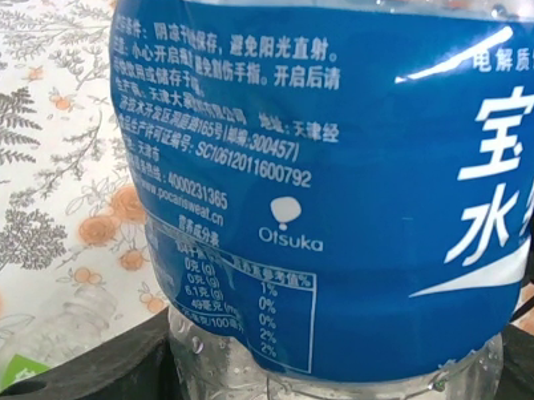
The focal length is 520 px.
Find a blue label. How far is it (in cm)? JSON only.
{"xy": [338, 164], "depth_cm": 5.7}
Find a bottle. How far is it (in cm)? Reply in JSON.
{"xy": [338, 72], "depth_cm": 5.6}
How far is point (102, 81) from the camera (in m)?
0.518
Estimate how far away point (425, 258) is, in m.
0.062
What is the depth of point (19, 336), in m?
0.366
